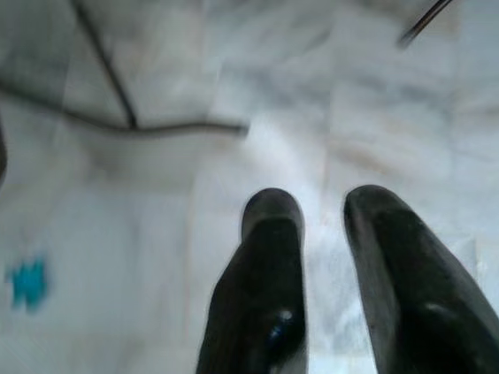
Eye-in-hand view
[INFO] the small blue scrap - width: 6.5 centimeters
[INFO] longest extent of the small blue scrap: 9.8 centimeters
